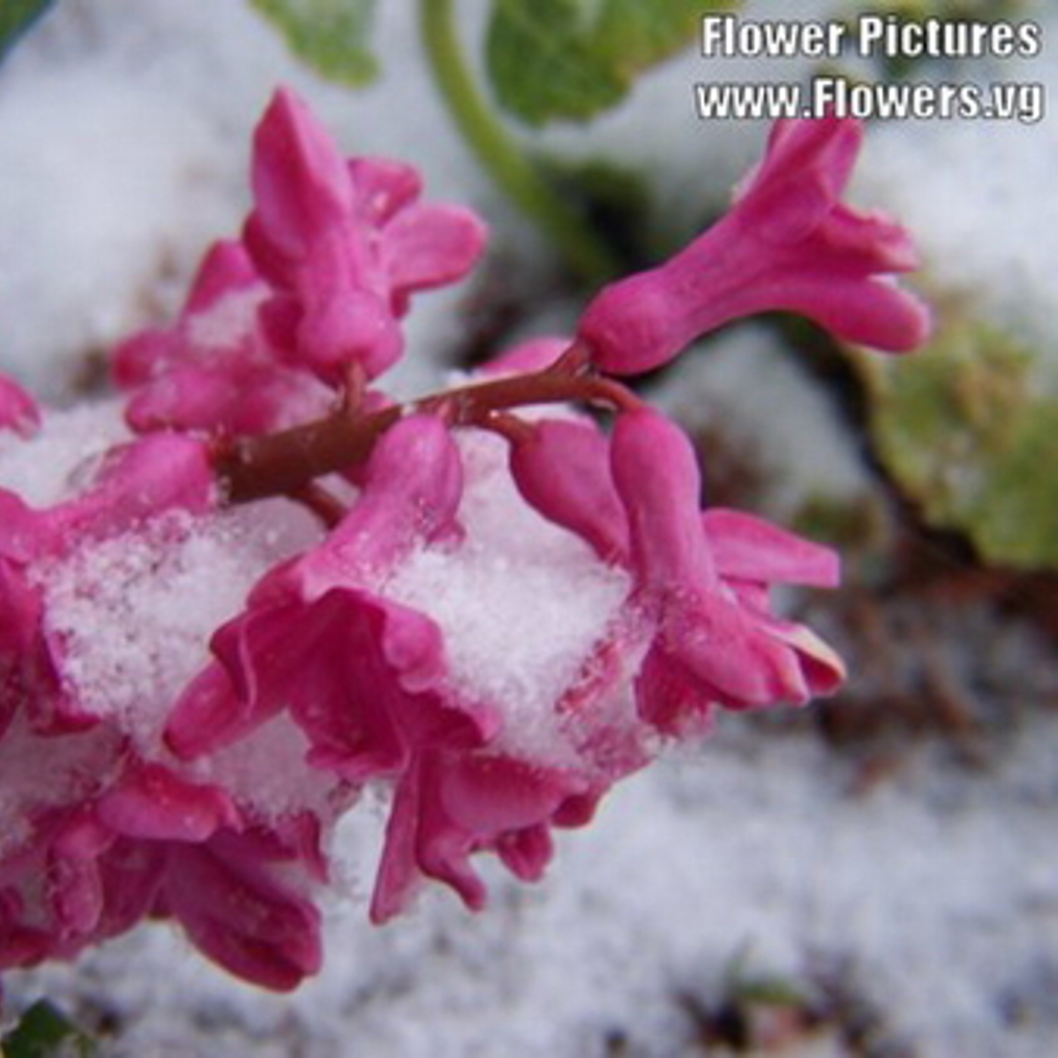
**Question:** Work out how far the flower stem @ (364, 430) is from the camera's viewpoint. No need to be exact.
**Answer:** About 20 centimetres.

**Question:** Of the point at (1034, 715) and the point at (64, 652), which one is farther from the camera?
**Answer:** The point at (1034, 715).

**Question:** What distance separates the point at (446, 849) from the camera? No need to be exact.
**Answer:** About 19 centimetres.

**Question:** Camera-to-point at (164, 655) range? No need to be exact.
**Answer:** About 20 centimetres.

